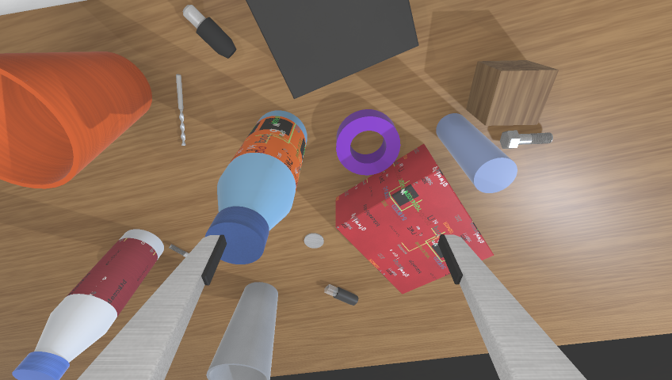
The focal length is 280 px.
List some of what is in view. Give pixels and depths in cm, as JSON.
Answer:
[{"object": "cylinder", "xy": [476, 154], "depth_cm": 19.0}, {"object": "box", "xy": [406, 221], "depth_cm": 25.4}, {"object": "plug", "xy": [210, 32], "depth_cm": 20.2}, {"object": "cup", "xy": [78, 102], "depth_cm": 16.4}, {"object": "bottle", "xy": [259, 186], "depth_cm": 15.9}, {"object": "block", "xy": [509, 92], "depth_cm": 20.0}]

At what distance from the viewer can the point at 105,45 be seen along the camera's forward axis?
0.221 metres

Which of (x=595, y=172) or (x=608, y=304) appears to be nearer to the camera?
(x=595, y=172)

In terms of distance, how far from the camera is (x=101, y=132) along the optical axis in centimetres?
18.1

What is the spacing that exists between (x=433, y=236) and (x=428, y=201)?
42 millimetres

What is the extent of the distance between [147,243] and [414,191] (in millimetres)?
301

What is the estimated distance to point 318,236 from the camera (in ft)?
1.082

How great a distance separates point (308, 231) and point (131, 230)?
20.6 cm

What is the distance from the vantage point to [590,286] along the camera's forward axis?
14.99 inches

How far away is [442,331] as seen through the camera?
1.459ft

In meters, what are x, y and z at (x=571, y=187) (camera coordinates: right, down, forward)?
(0.246, -0.003, 0.292)

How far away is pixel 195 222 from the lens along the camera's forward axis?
32.2 centimetres

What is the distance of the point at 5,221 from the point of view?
0.323 meters

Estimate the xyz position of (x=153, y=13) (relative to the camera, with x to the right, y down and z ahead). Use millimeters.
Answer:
(-136, -132, 209)

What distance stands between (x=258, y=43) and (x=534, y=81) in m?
0.205

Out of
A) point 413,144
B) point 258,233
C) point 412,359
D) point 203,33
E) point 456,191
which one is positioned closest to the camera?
point 258,233

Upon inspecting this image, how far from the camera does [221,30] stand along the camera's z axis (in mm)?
207

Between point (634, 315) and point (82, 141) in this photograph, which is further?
point (634, 315)
